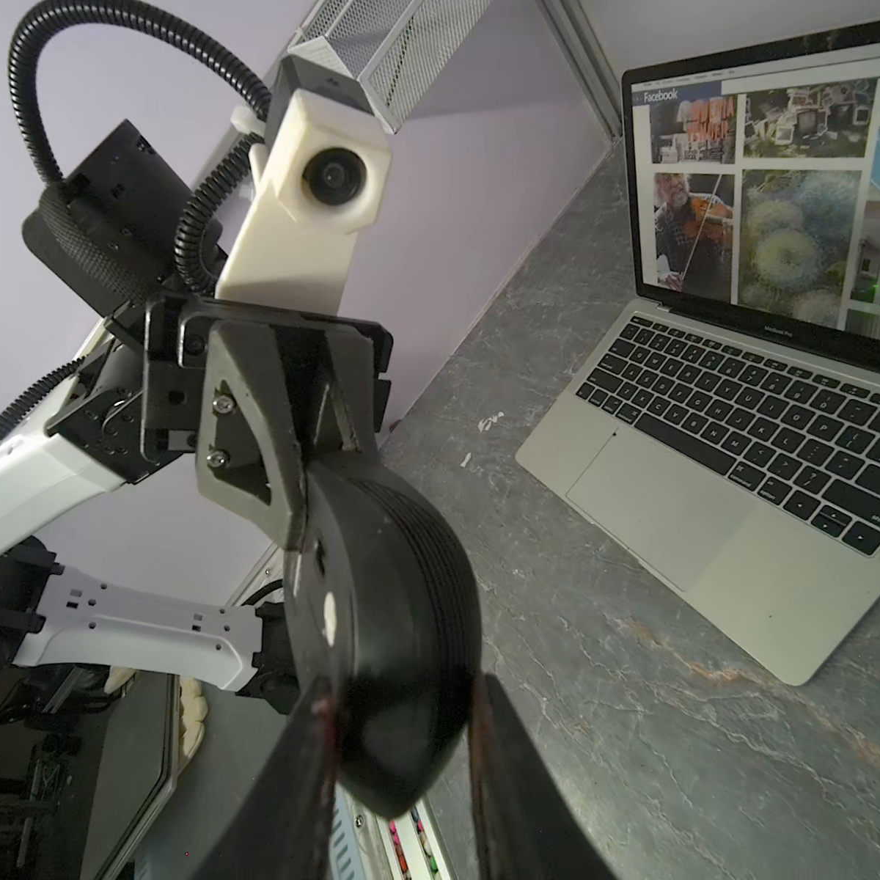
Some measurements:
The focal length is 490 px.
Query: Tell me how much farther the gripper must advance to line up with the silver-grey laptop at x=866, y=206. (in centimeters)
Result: 27.7cm
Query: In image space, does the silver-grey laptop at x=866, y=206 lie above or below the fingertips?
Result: above
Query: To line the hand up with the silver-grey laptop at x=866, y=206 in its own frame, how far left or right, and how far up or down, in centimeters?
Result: 29.3cm to the right and 6.6cm up
